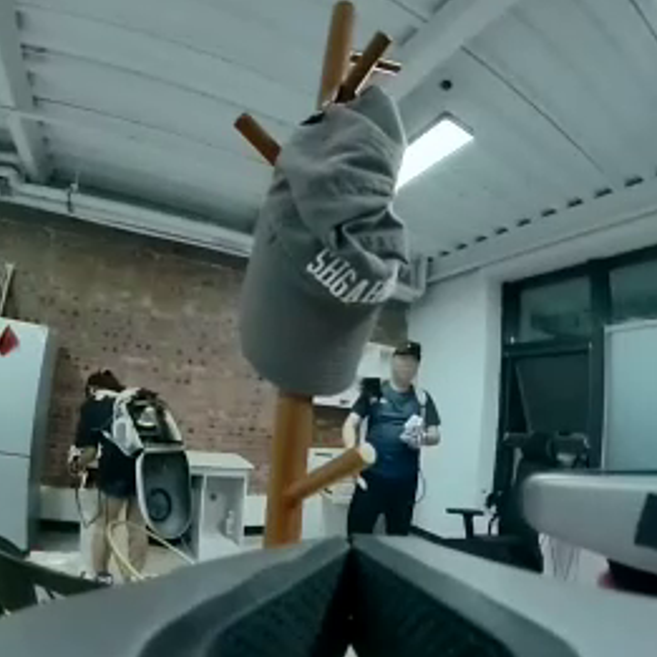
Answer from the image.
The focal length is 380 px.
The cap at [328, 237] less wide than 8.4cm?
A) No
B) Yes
A)
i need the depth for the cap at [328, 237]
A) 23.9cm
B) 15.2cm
A)
